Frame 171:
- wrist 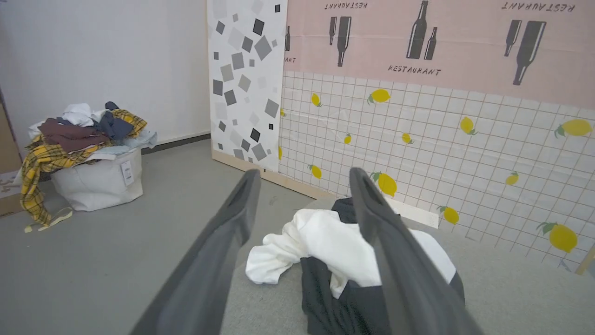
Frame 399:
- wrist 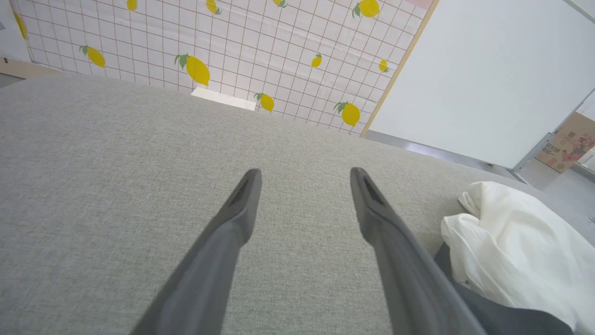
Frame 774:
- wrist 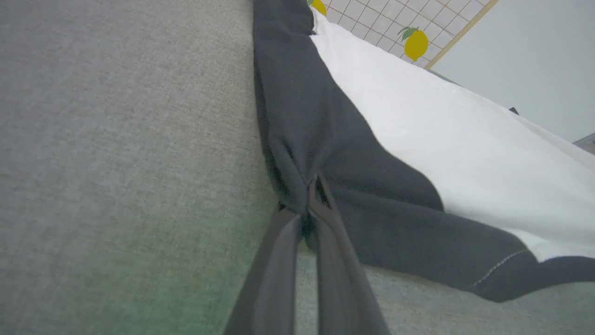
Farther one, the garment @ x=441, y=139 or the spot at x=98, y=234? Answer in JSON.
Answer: {"value": "garment @ x=441, y=139"}
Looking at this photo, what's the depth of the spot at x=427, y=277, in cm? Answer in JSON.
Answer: {"value_cm": 13.0}
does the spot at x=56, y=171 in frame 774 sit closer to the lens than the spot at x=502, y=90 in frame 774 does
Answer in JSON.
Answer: {"value": true}
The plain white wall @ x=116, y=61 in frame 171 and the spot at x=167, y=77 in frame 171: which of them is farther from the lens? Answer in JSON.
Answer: {"value": "spot at x=167, y=77 in frame 171"}
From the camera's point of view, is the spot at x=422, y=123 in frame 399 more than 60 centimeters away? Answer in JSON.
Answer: {"value": true}
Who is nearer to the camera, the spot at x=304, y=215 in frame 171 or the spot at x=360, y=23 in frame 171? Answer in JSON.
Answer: {"value": "spot at x=304, y=215 in frame 171"}
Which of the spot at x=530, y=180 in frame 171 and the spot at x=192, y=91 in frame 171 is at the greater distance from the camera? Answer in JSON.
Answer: {"value": "spot at x=192, y=91 in frame 171"}
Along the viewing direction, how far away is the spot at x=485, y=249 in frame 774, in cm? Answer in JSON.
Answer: {"value_cm": 15.2}
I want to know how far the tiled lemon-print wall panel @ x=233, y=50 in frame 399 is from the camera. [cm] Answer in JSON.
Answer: {"value_cm": 76.7}
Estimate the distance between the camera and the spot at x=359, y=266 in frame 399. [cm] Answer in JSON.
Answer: {"value_cm": 19.4}
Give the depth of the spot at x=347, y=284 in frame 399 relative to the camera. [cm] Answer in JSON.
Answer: {"value_cm": 17.8}
